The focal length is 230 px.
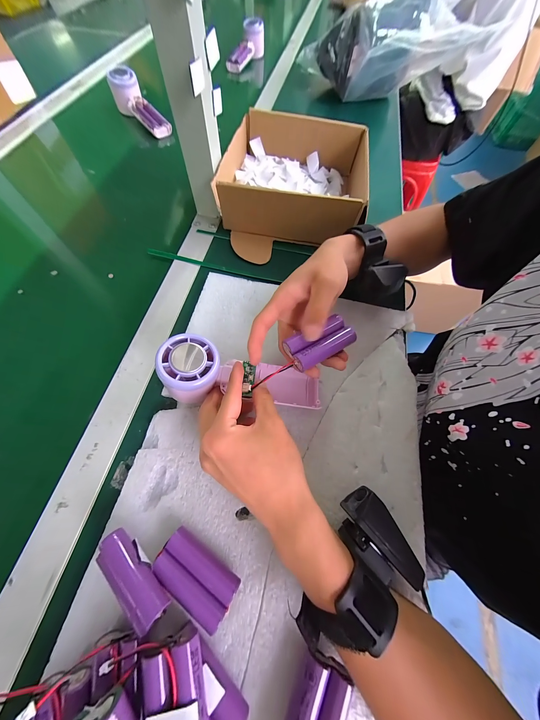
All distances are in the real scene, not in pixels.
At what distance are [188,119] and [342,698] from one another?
53.5 centimetres

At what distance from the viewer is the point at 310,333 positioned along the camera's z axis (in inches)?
8.50

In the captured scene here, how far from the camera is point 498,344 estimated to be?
205 millimetres

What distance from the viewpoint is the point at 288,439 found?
0.623ft

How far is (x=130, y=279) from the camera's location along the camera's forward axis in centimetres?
71.4

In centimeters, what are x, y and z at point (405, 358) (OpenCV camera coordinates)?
(16.6, -0.2, 28.5)

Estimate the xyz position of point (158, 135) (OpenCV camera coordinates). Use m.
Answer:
(-0.227, -0.455, 0.472)

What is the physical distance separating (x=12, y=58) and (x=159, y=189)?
0.298 meters

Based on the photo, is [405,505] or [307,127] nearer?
[405,505]

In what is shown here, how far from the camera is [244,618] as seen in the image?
18.5cm

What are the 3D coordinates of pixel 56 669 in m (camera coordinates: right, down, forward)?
(-0.154, 0.223, 0.168)

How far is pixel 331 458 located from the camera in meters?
0.236

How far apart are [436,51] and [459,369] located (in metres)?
0.679

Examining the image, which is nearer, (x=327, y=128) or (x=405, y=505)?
(x=405, y=505)

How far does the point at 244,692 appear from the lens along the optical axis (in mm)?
167

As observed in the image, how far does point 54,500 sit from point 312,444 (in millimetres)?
253

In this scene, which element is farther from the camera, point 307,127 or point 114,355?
point 114,355

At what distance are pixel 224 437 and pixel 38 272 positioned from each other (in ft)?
2.355

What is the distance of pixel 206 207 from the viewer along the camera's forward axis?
0.371 meters

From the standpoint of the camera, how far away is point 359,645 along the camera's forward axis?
0.139 metres

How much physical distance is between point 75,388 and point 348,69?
42.44 inches

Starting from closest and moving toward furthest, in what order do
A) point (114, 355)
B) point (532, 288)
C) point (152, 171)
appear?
point (532, 288)
point (152, 171)
point (114, 355)

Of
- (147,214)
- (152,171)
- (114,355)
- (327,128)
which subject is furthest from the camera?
(114,355)
